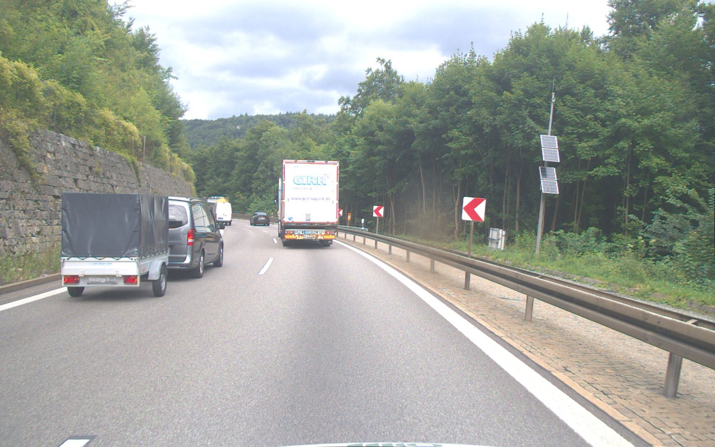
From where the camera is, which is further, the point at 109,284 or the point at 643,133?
the point at 643,133

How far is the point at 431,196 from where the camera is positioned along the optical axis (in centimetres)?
5556

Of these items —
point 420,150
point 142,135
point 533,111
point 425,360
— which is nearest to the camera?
point 425,360

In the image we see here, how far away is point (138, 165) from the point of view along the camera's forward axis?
27.4m

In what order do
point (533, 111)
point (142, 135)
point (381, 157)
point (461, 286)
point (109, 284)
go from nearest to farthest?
point (109, 284)
point (461, 286)
point (142, 135)
point (533, 111)
point (381, 157)

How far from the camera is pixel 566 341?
8.14 metres

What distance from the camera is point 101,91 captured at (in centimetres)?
2564

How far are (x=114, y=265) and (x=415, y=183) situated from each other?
5108 centimetres

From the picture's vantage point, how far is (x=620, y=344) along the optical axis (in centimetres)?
848

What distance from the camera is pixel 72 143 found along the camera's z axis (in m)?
19.6

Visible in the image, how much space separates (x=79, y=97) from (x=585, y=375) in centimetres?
1995

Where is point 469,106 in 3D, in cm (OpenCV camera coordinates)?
(778, -792, 4423)

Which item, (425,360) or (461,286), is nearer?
(425,360)

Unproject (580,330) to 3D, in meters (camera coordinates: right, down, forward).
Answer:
(3.39, 1.64, 9.40)

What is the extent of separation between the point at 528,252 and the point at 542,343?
2220 centimetres

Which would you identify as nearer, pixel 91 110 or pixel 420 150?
pixel 91 110

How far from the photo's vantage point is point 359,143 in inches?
2648

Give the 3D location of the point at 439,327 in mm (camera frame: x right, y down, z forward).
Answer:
(1112, 1482, 8711)

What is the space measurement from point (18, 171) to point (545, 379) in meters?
14.5

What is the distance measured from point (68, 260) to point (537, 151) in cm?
3053

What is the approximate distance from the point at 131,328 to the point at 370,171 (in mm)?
62807

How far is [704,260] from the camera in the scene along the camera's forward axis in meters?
24.0

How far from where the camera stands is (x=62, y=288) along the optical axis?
9.32 meters
